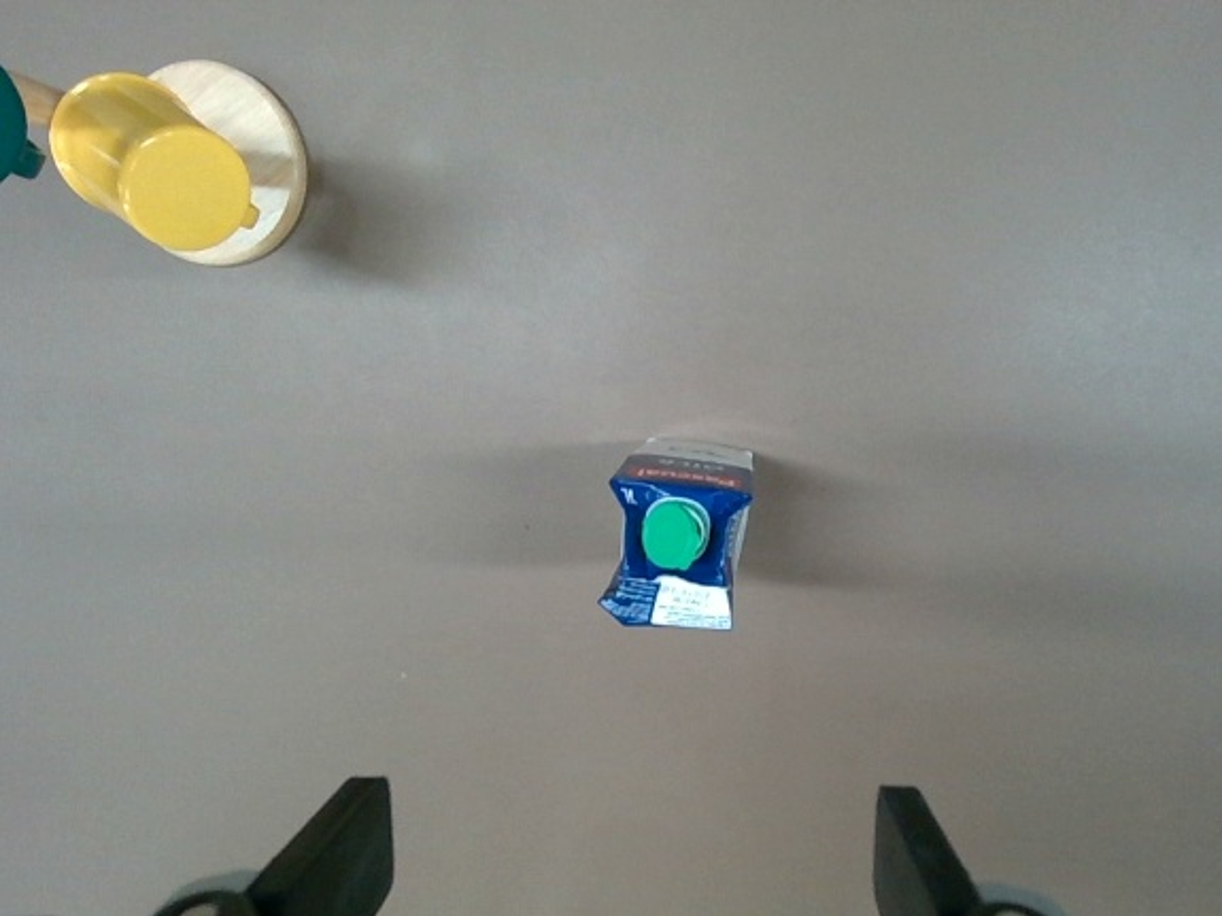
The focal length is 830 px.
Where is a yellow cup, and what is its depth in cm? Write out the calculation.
Location: (134, 154)
Opposite edges: (112, 212), (194, 120)
Size in the image = sqrt((194 - 112)^2 + (212 - 120)^2) = 123 px
Physical size ≈ 6.5 cm
Depth = focal length * physical size / size in the image = 830 * 6.5 / 123 = 43.9 cm
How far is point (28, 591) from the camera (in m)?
0.641
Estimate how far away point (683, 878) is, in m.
0.659
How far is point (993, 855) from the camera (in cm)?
63.9
